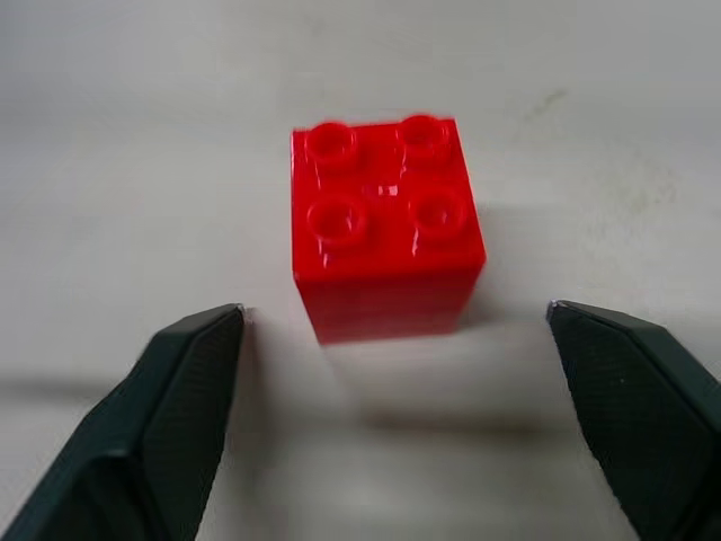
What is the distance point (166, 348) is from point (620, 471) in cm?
7.8

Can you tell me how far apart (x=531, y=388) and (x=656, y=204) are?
0.06m

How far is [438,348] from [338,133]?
1.96 inches

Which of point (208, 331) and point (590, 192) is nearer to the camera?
point (208, 331)

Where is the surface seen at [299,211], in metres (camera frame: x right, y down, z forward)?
(-0.010, -0.011, 0.080)

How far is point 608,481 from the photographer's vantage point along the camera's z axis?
7.8 cm

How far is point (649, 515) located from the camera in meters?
0.07

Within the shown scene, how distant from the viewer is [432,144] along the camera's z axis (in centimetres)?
8.3

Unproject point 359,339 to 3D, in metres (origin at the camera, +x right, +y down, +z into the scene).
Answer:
(0.001, 0.015, 0.097)

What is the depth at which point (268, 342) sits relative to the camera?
0.10 metres

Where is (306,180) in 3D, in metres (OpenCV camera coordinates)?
(-0.009, -0.017, 0.082)

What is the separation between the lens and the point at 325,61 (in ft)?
0.46

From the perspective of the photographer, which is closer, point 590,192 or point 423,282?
point 423,282

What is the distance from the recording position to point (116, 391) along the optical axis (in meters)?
0.06

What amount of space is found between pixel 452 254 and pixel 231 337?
4.4 centimetres

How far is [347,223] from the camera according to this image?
7.8 cm

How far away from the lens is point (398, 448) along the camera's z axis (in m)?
0.09

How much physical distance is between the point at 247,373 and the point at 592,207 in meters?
0.10

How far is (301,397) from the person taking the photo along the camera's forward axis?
0.313ft
